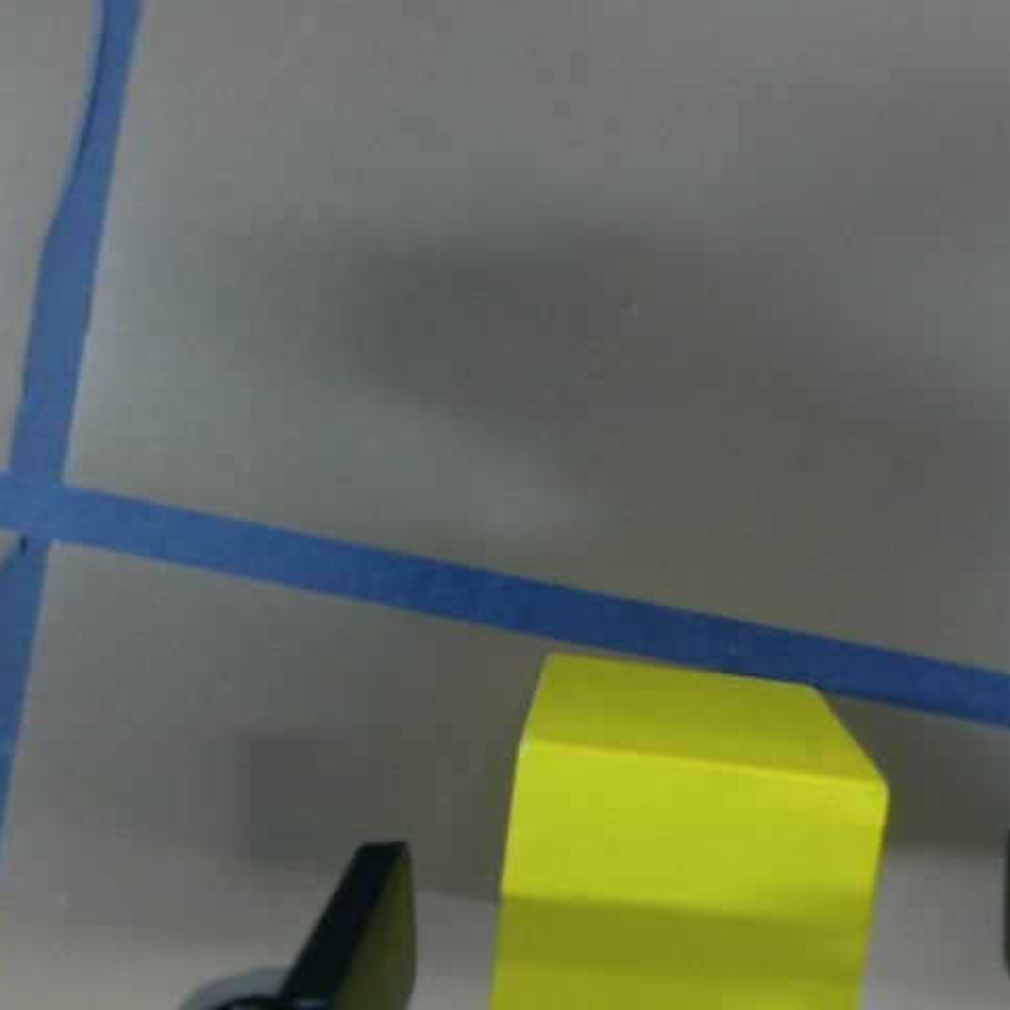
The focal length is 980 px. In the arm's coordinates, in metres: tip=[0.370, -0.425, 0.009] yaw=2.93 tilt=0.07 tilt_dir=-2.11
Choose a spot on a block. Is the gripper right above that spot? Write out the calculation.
Block: at (697, 819)
Where the gripper would land: (702, 858)
Error right in the image ≈ -0.003 m
Error up in the image ≈ 0.020 m
Image right, in the arm's axes = (cos(yaw), sin(yaw)) = (cos(2.93), sin(2.93)) = (-0.978, 0.210)
Image up, in the arm's axes = (-sin(yaw), cos(yaw)) = (-0.210, -0.978)
Move = error right * image right + error up * image up = -0.003 * (-0.978, 0.210) + 0.020 * (-0.210, -0.978) = (-0.001, -0.020) m
Goal = tip + move = (0.370, -0.425) + (-0.001, -0.020) = (0.369, -0.445) m
Distance to move = sqrt((-0.001)^2 + (-0.020)^2) = 0.02002 m
Lined up (within 0.02 m)? 0.02002 >= 0.02, so no
